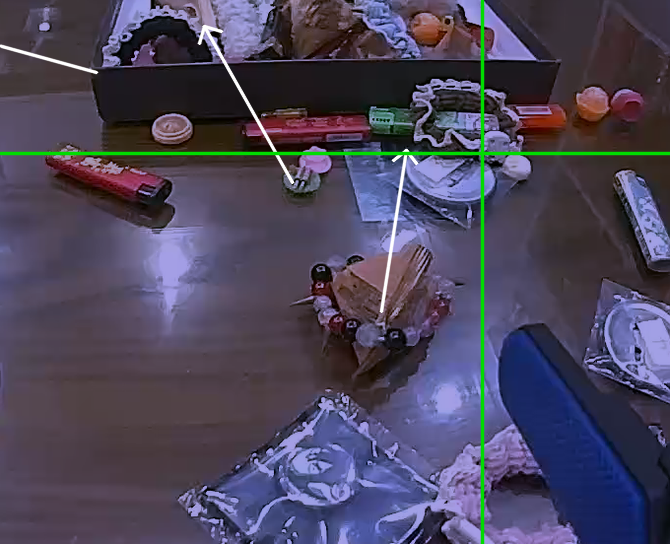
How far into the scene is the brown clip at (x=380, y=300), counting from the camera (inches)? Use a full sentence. Seen from the camera, the brown clip at (x=380, y=300) lies at a depth of 9.6 inches.
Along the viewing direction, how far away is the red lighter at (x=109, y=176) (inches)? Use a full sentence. The red lighter at (x=109, y=176) has a depth from the camera of 12.4 inches.
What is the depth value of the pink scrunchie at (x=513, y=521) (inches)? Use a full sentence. The depth of the pink scrunchie at (x=513, y=521) is 8.7 inches.
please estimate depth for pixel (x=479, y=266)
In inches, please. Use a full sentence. From the viewpoint of this photo, pixel (x=479, y=266) is 12.4 inches away.
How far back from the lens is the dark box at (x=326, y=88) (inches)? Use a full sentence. From the lens, the dark box at (x=326, y=88) is about 14.5 inches away.
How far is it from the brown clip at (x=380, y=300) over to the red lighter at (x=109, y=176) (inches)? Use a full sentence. The red lighter at (x=109, y=176) lies at a distance from the brown clip at (x=380, y=300) of about 6.7 inches.
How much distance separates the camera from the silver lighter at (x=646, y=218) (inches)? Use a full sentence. Judging by eye, the silver lighter at (x=646, y=218) is 13.0 inches from the camera.
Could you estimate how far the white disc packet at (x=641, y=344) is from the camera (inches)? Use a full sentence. From the viewpoint of this photo, the white disc packet at (x=641, y=344) is 10.9 inches away.
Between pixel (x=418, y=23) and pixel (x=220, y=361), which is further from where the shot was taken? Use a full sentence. Between pixel (x=418, y=23) and pixel (x=220, y=361), the one that lies farther from the camera is pixel (x=418, y=23).
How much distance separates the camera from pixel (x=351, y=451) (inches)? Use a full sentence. The range from the camera to pixel (x=351, y=451) is 9.1 inches.
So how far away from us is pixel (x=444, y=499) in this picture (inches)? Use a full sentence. The distance between the lens and pixel (x=444, y=499) is 8.3 inches.
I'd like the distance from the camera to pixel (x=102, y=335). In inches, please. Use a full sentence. Pixel (x=102, y=335) has a depth from the camera of 10.3 inches.
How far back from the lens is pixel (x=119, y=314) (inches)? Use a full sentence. The distance from the camera to pixel (x=119, y=314) is 10.7 inches.
